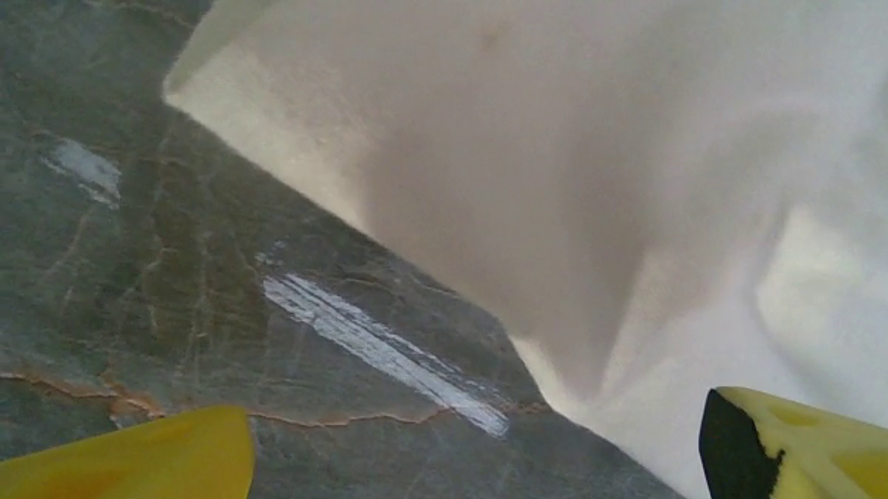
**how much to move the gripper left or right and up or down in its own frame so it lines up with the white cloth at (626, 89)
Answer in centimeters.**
Right: 2.7 cm, then up: 4.5 cm.

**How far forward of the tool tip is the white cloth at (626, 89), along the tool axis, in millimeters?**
35 mm.

